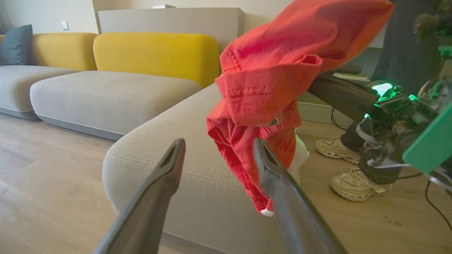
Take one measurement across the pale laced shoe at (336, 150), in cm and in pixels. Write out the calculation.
Real size ≈ 12.1 cm
Opposite edges: (335, 158), (340, 139)
Size in the image = √((340 − 335)² + (158 − 139)²) = 20 px
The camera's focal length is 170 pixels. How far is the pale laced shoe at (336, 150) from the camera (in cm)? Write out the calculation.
Distance = focal length × real size ÷ size in the image = 170 × 12.1 ÷ 20 = 102.8 cm
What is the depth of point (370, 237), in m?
0.621
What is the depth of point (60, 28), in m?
1.880
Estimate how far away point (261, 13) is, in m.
1.501
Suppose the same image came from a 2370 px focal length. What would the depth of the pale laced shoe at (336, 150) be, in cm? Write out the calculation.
Distance = focal length × real size ÷ size in the image = 2370 × 12.1 ÷ 20 = 1433.8 cm
